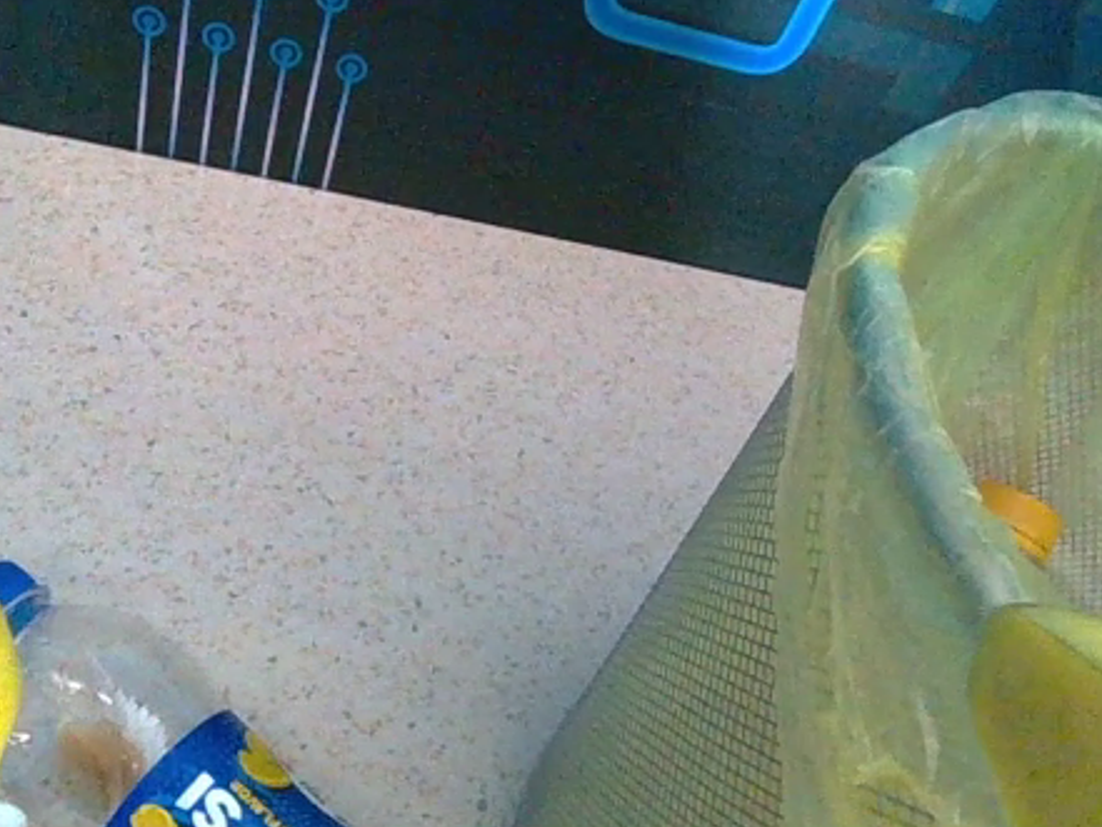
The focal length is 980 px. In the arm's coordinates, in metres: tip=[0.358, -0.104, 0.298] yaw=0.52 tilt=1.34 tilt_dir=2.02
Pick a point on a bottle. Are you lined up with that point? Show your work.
Bottle: pixel (131, 758)
Where the gripper would land if lowered straight down: below the picture
Error right in the picture ≈ -0.039 m
Error up in the picture ≈ 0.080 m
Picture right, in the arm's axes = (cos(yaw), sin(yaw)) = (cos(0.52), sin(0.52)) = (0.868, 0.497)
Picture up, in the arm's axes = (-sin(yaw), cos(yaw)) = (-0.497, 0.868)
Move = error right × picture right + error up × picture up = -0.039 × (0.868, 0.497) + 0.080 × (-0.497, 0.868) = (-0.074, 0.050) m
New position = tip + move = (0.358, -0.104) + (-0.074, 0.050) = (0.284, -0.054) m
Distance to move = √((-0.074)² + 0.050²) = 0.089 m
Lined up (within 0.02 m)? 0.089 ≥ 0.02, so no
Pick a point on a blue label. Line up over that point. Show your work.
Blue label: pixel (218, 820)
Where the gripper would land if lowered straight down: below the picture
Error right in the picture ≈ -0.009 m
Error up in the picture ≈ 0.062 m
Picture right, in the arm's axes = (cos(yaw), sin(yaw)) = (cos(0.52), sin(0.52)) = (0.868, 0.497)
Picture up, in the arm's axes = (-sin(yaw), cos(yaw)) = (-0.497, 0.868)
Move = error right × picture right + error up × picture up = -0.009 × (0.868, 0.497) + 0.062 × (-0.497, 0.868) = (-0.039, 0.049) m
New position = tip + move = (0.358, -0.104) + (-0.039, 0.049) = (0.319, -0.055) m
Distance to move = √((-0.039)² + 0.049²) = 0.063 m
Lined up before moving (within 0.02 m)? 0.063 ≥ 0.02, so no
